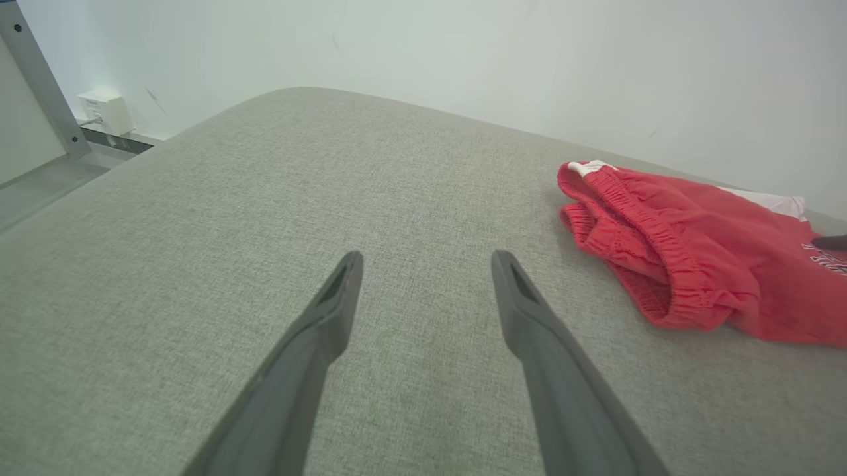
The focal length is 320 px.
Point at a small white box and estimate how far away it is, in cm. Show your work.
Position in the image: (104, 104)
Endpoints: (97, 89), (116, 135)
Span in pixels = sqrt((116 - 97)^2 + (135 - 89)^2) = 50 px
True span: about 11.2 cm
Distance from the camera = focal length * true span / span in pixels = 320 * 11.2 / 50 = 71.7 cm
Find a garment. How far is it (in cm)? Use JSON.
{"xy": [716, 262], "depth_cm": 17.7}
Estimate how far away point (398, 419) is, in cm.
14.7
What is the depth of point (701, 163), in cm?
55.4
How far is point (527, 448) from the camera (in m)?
0.14
